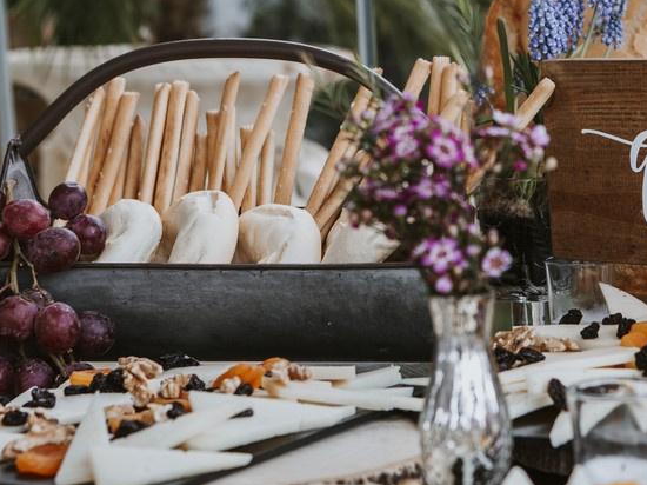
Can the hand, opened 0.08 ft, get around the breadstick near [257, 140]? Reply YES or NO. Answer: YES.
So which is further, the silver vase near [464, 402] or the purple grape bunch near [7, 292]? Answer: The purple grape bunch.
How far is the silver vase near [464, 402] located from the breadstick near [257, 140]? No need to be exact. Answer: About 2 ft.
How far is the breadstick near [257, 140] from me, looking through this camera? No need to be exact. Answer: About 6 ft.
